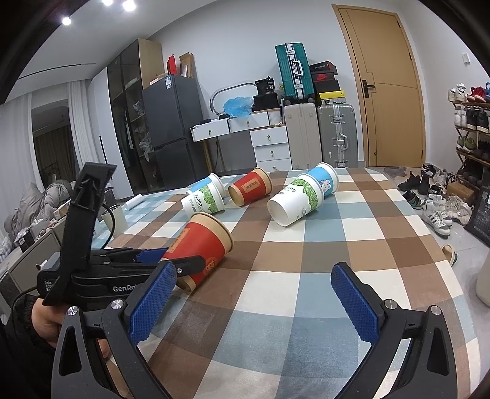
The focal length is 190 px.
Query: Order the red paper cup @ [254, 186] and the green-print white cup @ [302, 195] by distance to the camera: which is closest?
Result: the green-print white cup
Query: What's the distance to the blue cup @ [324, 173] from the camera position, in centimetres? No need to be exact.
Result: The blue cup @ [324, 173] sits about 36 centimetres away.
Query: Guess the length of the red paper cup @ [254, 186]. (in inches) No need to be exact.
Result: I'd put the red paper cup @ [254, 186] at 4 inches.
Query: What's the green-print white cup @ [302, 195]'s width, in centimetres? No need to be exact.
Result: I'd estimate 6 centimetres.
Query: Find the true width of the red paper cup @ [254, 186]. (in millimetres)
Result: I'd estimate 61 millimetres.
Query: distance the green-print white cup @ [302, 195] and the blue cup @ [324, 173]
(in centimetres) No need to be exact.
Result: Around 10 centimetres, point to point.
